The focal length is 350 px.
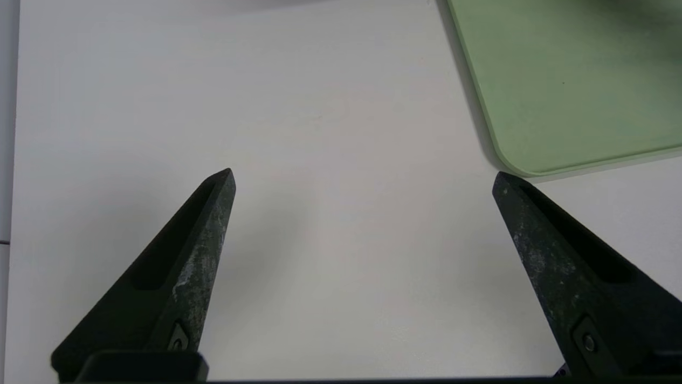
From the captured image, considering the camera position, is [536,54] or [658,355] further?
[536,54]

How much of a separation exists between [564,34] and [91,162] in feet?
1.527

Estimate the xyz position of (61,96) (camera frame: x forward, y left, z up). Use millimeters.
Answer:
(329, 269, 92)

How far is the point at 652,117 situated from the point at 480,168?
16.8cm

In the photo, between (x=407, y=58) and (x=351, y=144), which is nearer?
(x=351, y=144)

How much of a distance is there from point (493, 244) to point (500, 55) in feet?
0.601

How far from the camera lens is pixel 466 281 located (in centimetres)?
28.2

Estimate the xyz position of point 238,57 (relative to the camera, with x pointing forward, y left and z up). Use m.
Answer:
(0.339, 0.101, 0.131)

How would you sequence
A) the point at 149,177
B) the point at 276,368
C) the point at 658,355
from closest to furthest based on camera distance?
the point at 658,355 → the point at 276,368 → the point at 149,177

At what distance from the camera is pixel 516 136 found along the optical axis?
1.026ft

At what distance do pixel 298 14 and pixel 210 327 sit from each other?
0.304 m

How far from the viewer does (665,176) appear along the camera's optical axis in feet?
0.996

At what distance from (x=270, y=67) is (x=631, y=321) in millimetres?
330

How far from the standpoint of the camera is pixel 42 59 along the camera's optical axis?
0.340 meters

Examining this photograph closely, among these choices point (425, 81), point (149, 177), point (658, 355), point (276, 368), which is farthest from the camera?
point (425, 81)

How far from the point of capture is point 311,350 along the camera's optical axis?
270mm

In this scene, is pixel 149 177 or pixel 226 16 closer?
pixel 149 177

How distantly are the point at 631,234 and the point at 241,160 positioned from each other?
0.341 meters

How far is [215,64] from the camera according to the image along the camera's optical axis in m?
0.337

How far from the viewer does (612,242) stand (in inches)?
11.40

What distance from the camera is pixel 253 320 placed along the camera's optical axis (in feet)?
0.904

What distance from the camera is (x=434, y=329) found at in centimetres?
27.3

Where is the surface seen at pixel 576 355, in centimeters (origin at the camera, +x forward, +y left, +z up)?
(8.2, -5.6, -3.9)
